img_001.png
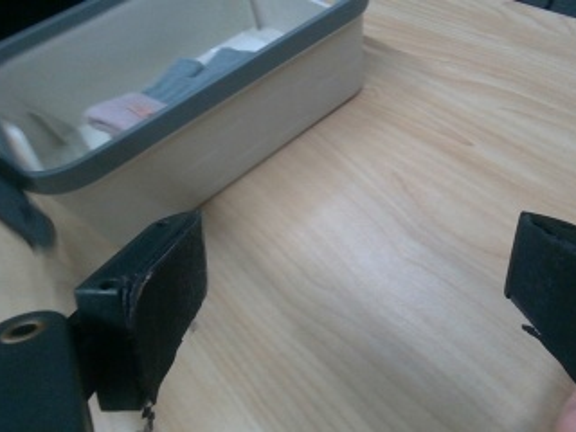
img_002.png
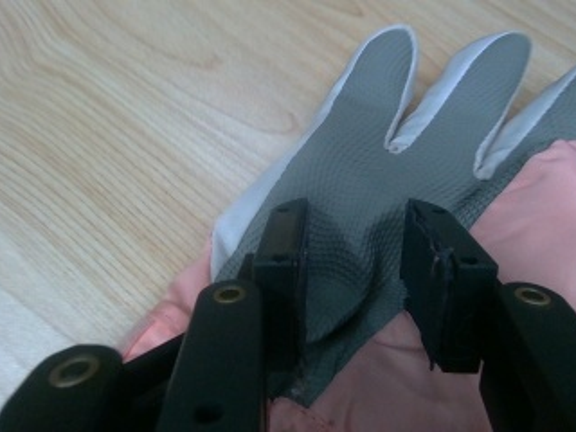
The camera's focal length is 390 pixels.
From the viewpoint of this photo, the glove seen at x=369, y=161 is 119 mm away.
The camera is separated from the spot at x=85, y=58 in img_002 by 154 mm.
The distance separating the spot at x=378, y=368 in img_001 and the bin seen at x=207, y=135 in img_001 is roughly 173 mm.
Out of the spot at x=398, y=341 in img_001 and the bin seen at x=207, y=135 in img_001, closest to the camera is the spot at x=398, y=341 in img_001.
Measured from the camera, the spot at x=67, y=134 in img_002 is 143 mm away.
